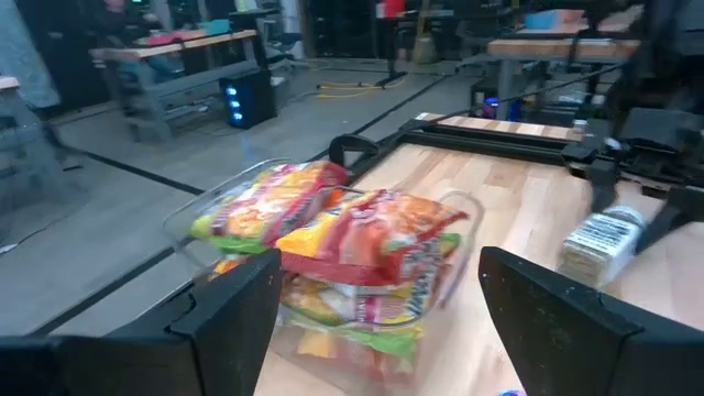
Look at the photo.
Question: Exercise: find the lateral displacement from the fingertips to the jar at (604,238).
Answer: For the jar at (604,238): 0.233m right.

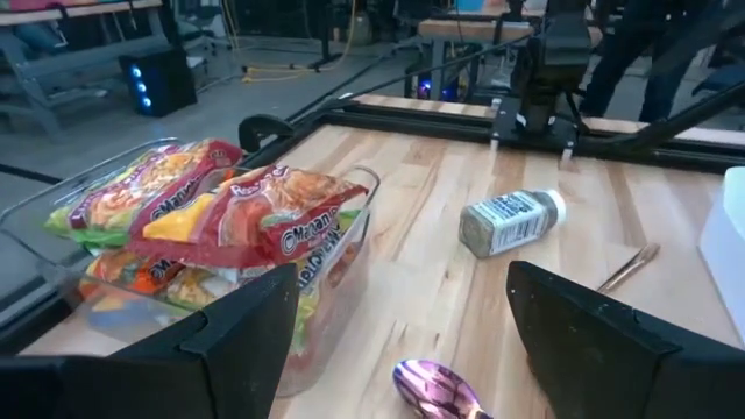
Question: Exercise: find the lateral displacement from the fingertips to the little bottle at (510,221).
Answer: For the little bottle at (510,221): 0.122m right.

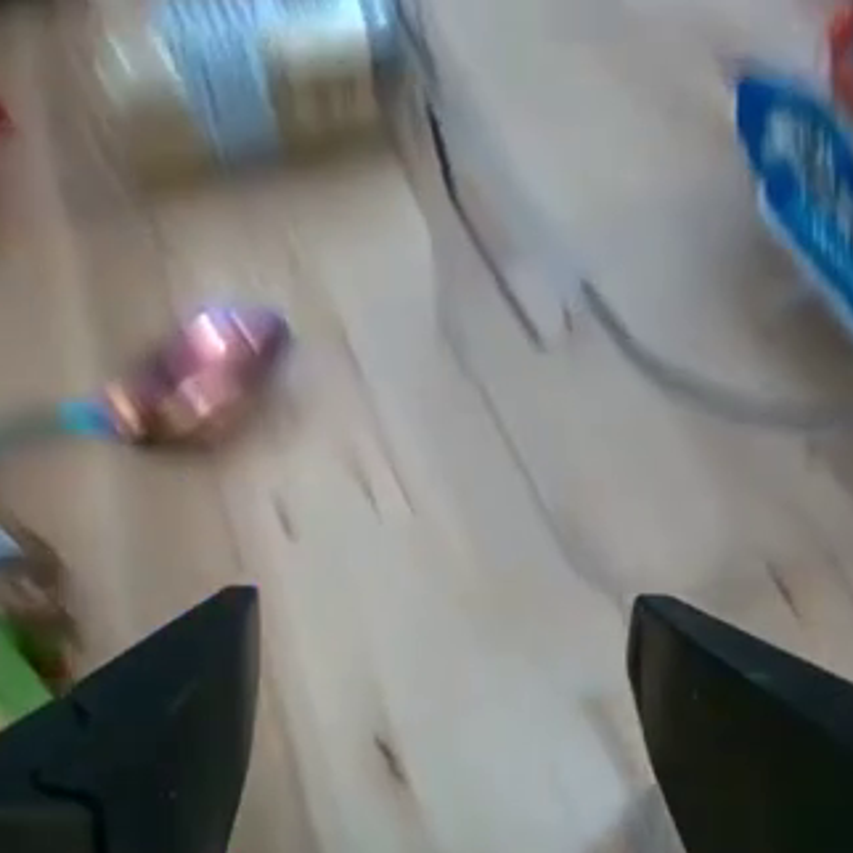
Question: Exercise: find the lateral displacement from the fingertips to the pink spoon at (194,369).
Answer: For the pink spoon at (194,369): 0.064m left.

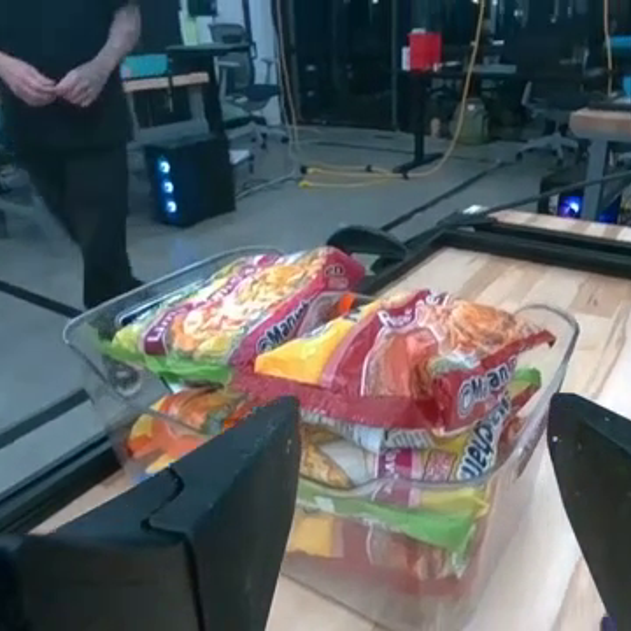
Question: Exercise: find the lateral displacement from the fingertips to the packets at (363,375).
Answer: For the packets at (363,375): 0.019m left.

